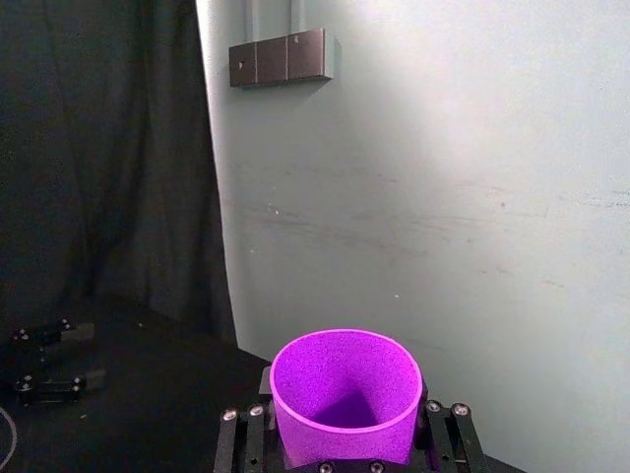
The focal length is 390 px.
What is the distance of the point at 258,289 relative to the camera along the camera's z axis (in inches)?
39.69

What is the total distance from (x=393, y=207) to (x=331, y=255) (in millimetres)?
185

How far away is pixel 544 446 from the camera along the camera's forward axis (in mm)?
679

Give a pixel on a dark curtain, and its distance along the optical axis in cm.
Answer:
(99,149), 80.8 cm

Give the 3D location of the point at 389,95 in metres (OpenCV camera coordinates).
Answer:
(0.140, -0.264, 0.719)

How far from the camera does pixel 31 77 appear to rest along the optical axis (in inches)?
27.42

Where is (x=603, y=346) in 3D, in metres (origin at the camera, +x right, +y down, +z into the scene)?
(0.450, 0.170, 0.596)

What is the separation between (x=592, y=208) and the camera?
57.1 cm

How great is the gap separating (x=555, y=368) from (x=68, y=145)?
98.4 cm

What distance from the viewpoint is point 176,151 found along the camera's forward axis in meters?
0.920

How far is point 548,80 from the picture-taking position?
574mm

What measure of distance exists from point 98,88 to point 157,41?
17.0 centimetres

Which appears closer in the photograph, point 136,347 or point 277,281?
point 136,347

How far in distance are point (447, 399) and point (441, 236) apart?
333 millimetres

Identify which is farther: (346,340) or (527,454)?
(527,454)

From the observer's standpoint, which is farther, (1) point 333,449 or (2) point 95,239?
(2) point 95,239

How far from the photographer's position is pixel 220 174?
1004 mm

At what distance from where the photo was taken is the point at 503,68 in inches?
23.83
